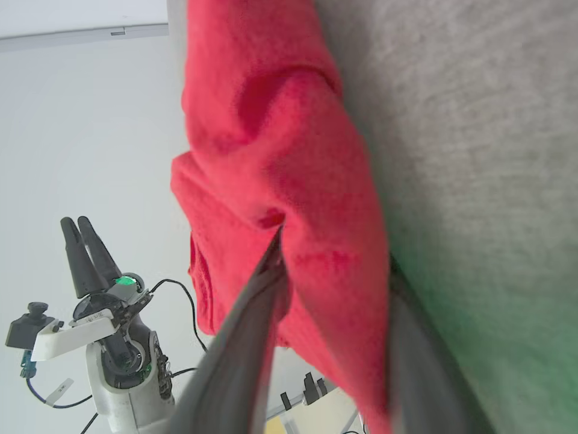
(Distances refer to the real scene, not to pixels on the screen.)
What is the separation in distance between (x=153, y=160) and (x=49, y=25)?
1.270 feet

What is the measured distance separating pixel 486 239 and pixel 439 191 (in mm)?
15

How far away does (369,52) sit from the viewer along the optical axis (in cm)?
7.1

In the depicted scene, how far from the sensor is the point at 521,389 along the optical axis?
0.217ft

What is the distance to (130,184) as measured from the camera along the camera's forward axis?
841 mm

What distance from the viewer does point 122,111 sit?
2.791ft

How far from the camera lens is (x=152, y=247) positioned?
84.2 cm

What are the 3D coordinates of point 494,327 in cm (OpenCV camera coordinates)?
(5.1, 2.8, 6.8)

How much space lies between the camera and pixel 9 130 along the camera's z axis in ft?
2.489

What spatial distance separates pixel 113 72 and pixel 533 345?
1028mm

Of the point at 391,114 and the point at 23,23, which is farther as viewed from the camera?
the point at 23,23

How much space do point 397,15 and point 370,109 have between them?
2.3 cm

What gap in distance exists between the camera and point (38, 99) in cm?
78.7

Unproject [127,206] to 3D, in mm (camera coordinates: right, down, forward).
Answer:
(-425, -29, 830)

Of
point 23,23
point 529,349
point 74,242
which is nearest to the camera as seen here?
point 529,349

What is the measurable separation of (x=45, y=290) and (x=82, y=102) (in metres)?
0.488

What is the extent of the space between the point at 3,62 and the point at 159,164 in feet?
1.377

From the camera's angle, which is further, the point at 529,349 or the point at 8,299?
the point at 8,299

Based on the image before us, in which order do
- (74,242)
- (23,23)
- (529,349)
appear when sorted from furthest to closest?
(23,23)
(74,242)
(529,349)

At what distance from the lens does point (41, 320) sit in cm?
33.1

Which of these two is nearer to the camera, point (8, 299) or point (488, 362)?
point (488, 362)

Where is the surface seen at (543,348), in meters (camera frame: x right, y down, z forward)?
(0.055, 0.029, 0.057)

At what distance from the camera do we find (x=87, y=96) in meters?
0.821
